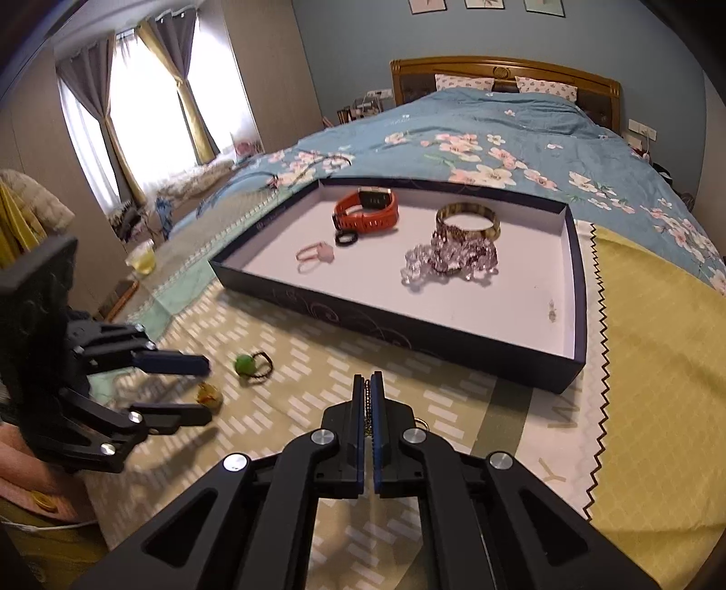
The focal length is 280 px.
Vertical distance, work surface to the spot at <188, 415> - 2.2 cm
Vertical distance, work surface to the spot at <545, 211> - 1.8 cm
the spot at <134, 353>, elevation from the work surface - 4.5 cm
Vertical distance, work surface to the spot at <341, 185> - 1.9 cm
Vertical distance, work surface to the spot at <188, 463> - 0.0 cm
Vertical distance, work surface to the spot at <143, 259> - 2.5 cm
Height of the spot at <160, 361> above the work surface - 3.1 cm
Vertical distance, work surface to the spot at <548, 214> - 1.6 cm
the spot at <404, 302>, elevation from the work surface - 0.0 cm
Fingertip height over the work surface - 2.2 cm
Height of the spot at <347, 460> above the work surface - 5.9 cm
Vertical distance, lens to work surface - 14.0 cm
